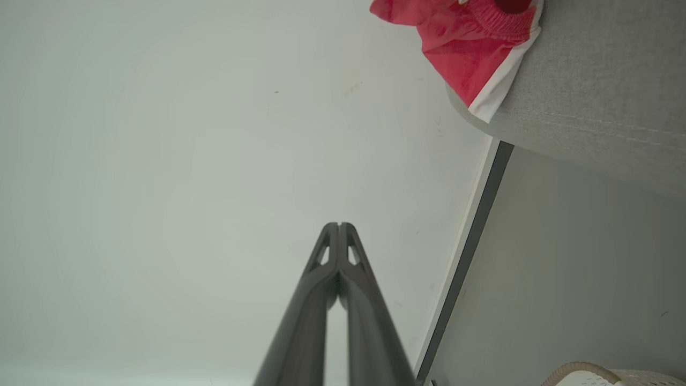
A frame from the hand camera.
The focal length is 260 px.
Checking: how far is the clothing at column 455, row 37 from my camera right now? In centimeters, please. 20.4 cm
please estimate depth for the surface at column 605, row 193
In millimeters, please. 435 mm
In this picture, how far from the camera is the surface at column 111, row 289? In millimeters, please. 764 mm
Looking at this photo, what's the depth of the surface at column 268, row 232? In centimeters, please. 72.2 cm
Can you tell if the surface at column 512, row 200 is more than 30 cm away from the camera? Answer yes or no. yes
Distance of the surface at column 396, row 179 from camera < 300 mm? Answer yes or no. no
